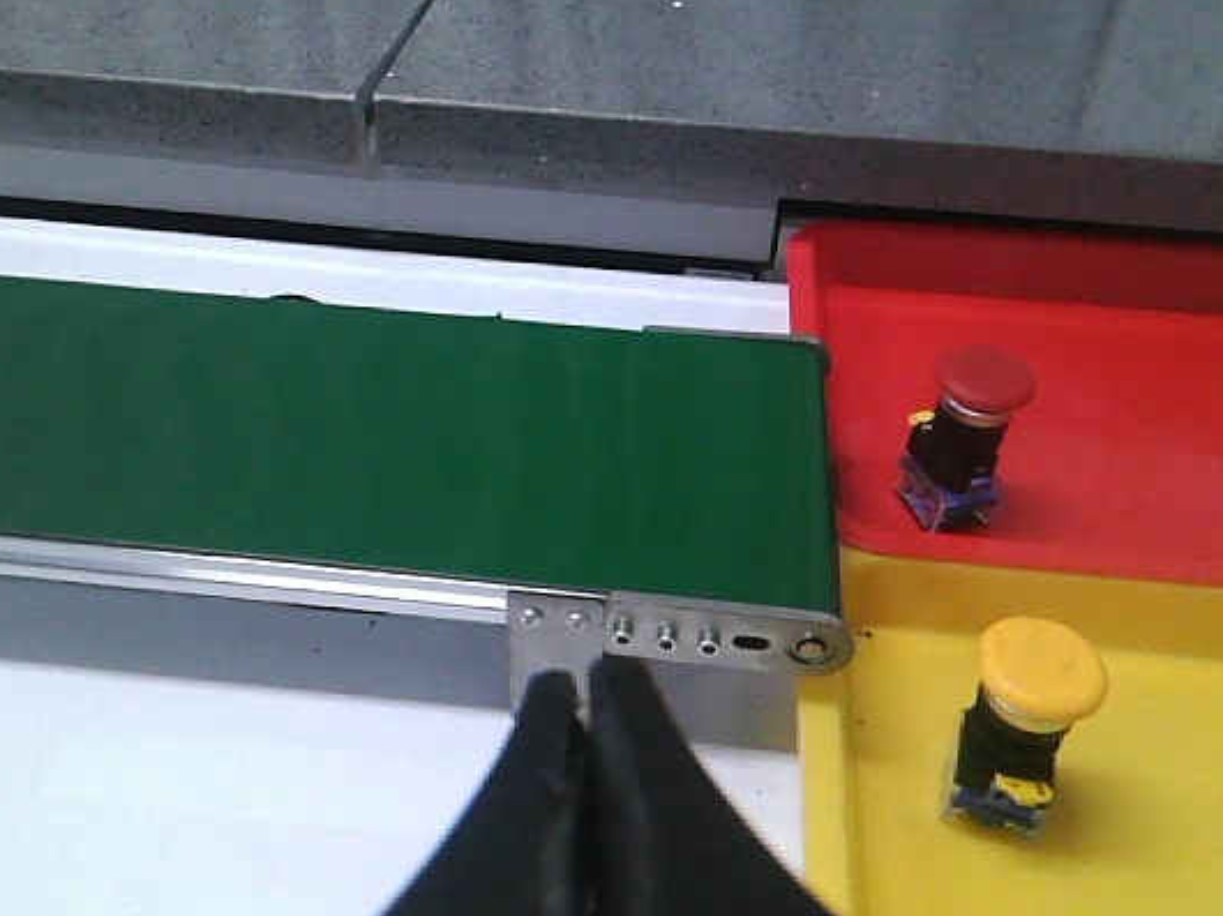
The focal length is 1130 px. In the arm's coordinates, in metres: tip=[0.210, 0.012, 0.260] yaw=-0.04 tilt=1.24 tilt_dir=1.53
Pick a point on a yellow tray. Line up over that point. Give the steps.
Yellow tray: at (1184, 843)
Going straight down, the gripper lands: below the picture
Gap right in the picture ≈ 0.193 m
Gap up in the picture ≈ 0.142 m
Picture right, in the arm's axes = (cos(yaw), sin(yaw)) = (cos(-0.04), sin(-0.04)) = (0.999, -0.040)
Picture up, in the arm's axes = (-sin(yaw), cos(yaw)) = (0.040, 0.999)
Move = gap right × picture right + gap up × picture up = 0.193 × (0.999, -0.040) + 0.142 × (0.040, 0.999) = (0.198, 0.134) m
Target = tip + move = (0.210, 0.012) + (0.198, 0.134) = (0.408, 0.146) m
Length of the move = √(0.198² + 0.134²) = 0.239 m
Lined up before the move (within 0.02 m)? 0.239 ≥ 0.02, so no
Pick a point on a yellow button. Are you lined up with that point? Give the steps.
Yellow button: at (1025, 721)
Going straight down, the gripper lands: below the picture
Gap right in the picture ≈ 0.126 m
Gap up in the picture ≈ 0.142 m
Picture right, in the arm's axes = (cos(yaw), sin(yaw)) = (cos(-0.04), sin(-0.04)) = (0.999, -0.040)
Picture up, in the arm's axes = (-sin(yaw), cos(yaw)) = (0.040, 0.999)
Move = gap right × picture right + gap up × picture up = 0.126 × (0.999, -0.040) + 0.142 × (0.040, 0.999) = (0.132, 0.137) m
Target = tip + move = (0.210, 0.012) + (0.132, 0.137) = (0.342, 0.149) m
Length of the move = √(0.132² + 0.137²) = 0.190 m
Lined up (within 0.02 m)? 0.190 ≥ 0.02, so no
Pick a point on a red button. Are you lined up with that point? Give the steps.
Red button: at (965, 437)
Going straight down, the gripper lands: below the picture
Gap right in the picture ≈ 0.147 m
Gap up in the picture ≈ 0.283 m
Picture right, in the arm's axes = (cos(yaw), sin(yaw)) = (cos(-0.04), sin(-0.04)) = (0.999, -0.040)
Picture up, in the arm's axes = (-sin(yaw), cos(yaw)) = (0.040, 0.999)
Move = gap right × picture right + gap up × picture up = 0.147 × (0.999, -0.040) + 0.283 × (0.040, 0.999) = (0.158, 0.277) m
Target = tip + move = (0.210, 0.012) + (0.158, 0.277) = (0.368, 0.289) m
Length of the move = √(0.158² + 0.277²) = 0.319 m
Lined up (within 0.02 m)? 0.319 ≥ 0.02, so no
